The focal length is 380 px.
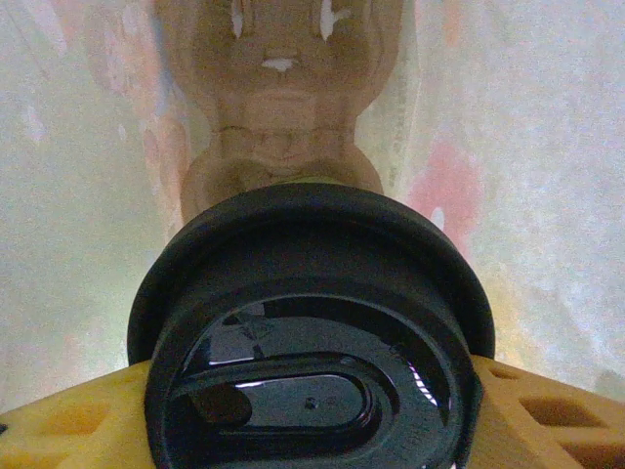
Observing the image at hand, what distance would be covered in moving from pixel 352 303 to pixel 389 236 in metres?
0.018

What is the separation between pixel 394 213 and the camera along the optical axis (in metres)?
0.075

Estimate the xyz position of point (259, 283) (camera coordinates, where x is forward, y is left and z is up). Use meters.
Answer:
(0.065, 0.008, -0.008)

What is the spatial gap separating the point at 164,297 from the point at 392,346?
4.9 cm

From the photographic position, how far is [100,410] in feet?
0.225

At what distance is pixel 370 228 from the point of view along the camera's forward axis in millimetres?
78

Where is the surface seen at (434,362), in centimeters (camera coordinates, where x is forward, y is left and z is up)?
(7.2, -2.4, -2.4)

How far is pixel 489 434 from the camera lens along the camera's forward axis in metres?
0.075

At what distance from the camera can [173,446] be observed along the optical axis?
77mm

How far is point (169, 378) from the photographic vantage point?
7.1 cm

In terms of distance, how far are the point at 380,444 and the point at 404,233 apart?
4.5 centimetres

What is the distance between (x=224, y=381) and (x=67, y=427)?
28mm

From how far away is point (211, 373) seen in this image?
0.073 meters

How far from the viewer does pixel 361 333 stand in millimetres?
71

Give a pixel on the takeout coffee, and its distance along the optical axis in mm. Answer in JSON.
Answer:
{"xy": [312, 322], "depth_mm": 71}
